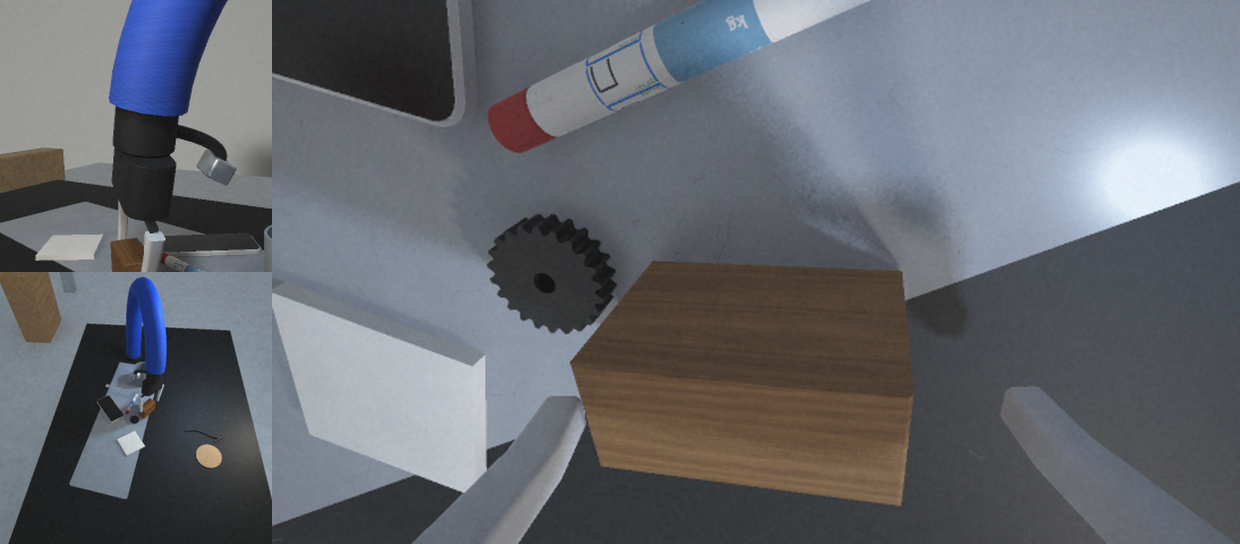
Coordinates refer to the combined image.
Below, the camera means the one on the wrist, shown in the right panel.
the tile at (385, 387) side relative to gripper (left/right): left
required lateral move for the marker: left
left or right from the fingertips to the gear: left
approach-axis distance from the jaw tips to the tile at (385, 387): 71 mm
